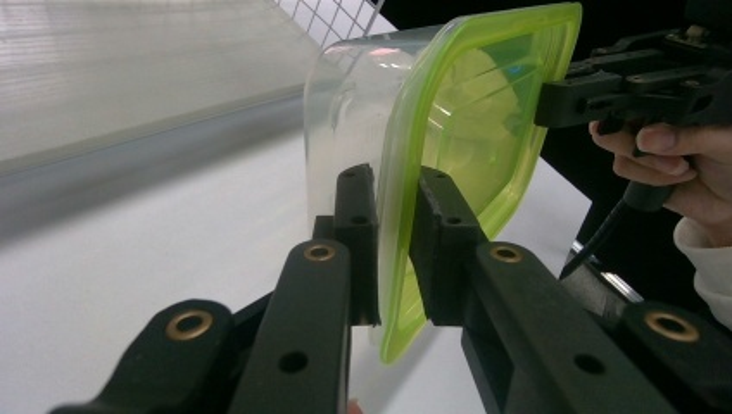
Question: So how far away from us is the point at (466, 123) in this picture (inches)?
Answer: around 7 inches

Question: Not the pixel distance, the real one: how far is the point at (180, 197) from the point at (296, 157) (inches)?
Answer: around 4 inches

Question: Give the depth of the point at (568, 187) relative to the camera. In inches, please.
Answer: around 20 inches

